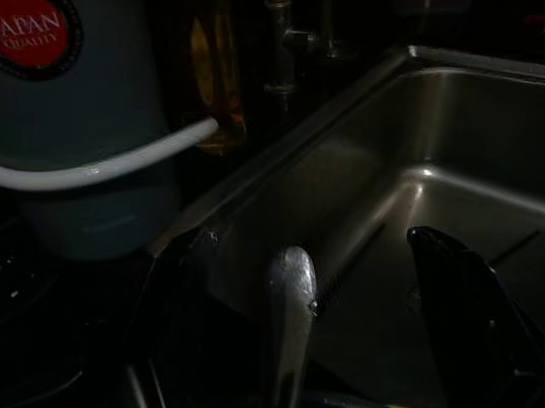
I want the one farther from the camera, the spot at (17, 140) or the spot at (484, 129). The spot at (484, 129).
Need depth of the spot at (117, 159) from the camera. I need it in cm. About 23.6 cm.
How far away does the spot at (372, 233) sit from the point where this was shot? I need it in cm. About 57.2 cm.
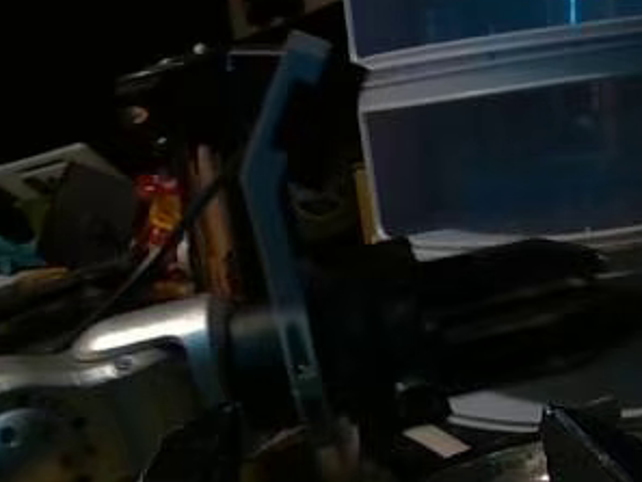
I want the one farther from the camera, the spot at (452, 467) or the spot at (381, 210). The spot at (381, 210).
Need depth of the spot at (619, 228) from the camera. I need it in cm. About 43.5 cm.
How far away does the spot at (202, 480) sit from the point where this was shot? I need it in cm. About 8.5 cm.
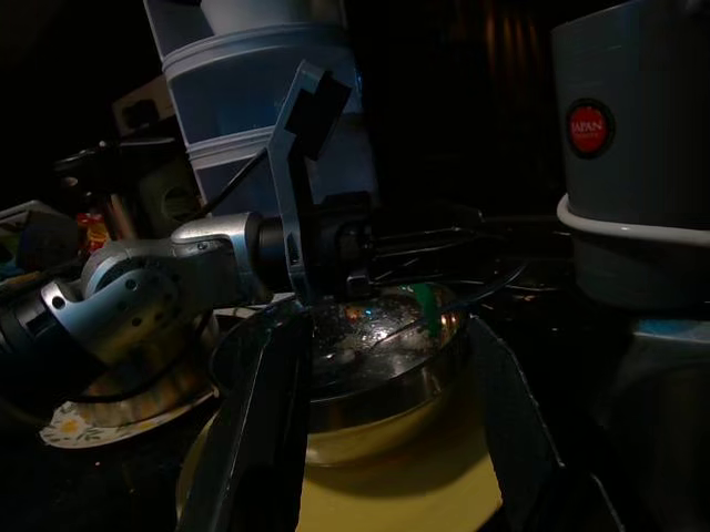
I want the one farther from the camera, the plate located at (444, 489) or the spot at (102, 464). The spot at (102, 464).
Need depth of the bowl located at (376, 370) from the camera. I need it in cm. About 29.7 cm.
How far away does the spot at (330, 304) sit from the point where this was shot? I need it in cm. About 25.3 cm.
